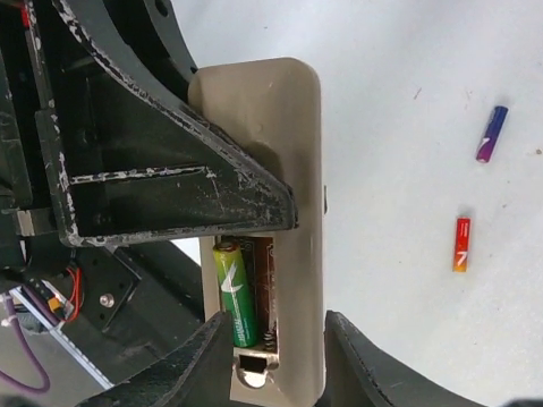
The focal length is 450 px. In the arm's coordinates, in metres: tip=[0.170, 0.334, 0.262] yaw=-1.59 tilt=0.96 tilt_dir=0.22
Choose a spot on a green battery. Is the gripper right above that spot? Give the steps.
Green battery: at (237, 300)
Going straight down, the gripper lands at: (291, 317)
Gap right in the picture ≈ -0.019 m
Gap up in the picture ≈ 0.006 m
Picture right, in the arm's axes = (cos(yaw), sin(yaw)) = (cos(-1.59), sin(-1.59)) = (-0.019, -1.000)
Picture up, in the arm's axes = (-sin(yaw), cos(yaw)) = (1.000, -0.019)
Move = gap right × picture right + gap up × picture up = -0.019 × (-0.019, -1.000) + 0.006 × (1.000, -0.019) = (0.006, 0.019) m
New position = tip + move = (0.170, 0.334) + (0.006, 0.019) = (0.176, 0.353) m
Length of the move = √(0.006² + 0.019²) = 0.01992 m
Lined up (within 0.02 m)? 0.01992 < 0.02, so yes
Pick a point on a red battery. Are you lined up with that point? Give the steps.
Red battery: at (464, 222)
Going straight down, the gripper lands at: (291, 317)
Gap right in the picture ≈ 0.073 m
Gap up in the picture ≈ 0.059 m
Picture right, in the arm's axes = (cos(yaw), sin(yaw)) = (cos(-1.59), sin(-1.59)) = (-0.019, -1.000)
Picture up, in the arm's axes = (-sin(yaw), cos(yaw)) = (1.000, -0.019)
Move = gap right × picture right + gap up × picture up = 0.073 × (-0.019, -1.000) + 0.059 × (1.000, -0.019) = (0.058, -0.074) m
New position = tip + move = (0.170, 0.334) + (0.058, -0.074) = (0.228, 0.260) m
Length of the move = √(0.058² + (-0.074)²) = 0.094 m
Lined up (within 0.02 m)? 0.094 ≥ 0.02, so no
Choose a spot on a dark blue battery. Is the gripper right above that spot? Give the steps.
Dark blue battery: at (499, 113)
Going straight down, the gripper lands at: (291, 317)
Gap right in the picture ≈ 0.100 m
Gap up in the picture ≈ 0.141 m
Picture right, in the arm's axes = (cos(yaw), sin(yaw)) = (cos(-1.59), sin(-1.59)) = (-0.019, -1.000)
Picture up, in the arm's axes = (-sin(yaw), cos(yaw)) = (1.000, -0.019)
Move = gap right × picture right + gap up × picture up = 0.100 × (-0.019, -1.000) + 0.141 × (1.000, -0.019) = (0.139, -0.103) m
New position = tip + move = (0.170, 0.334) + (0.139, -0.103) = (0.309, 0.231) m
Length of the move = √(0.139² + (-0.103)²) = 0.173 m
Lined up (within 0.02 m)? 0.173 ≥ 0.02, so no
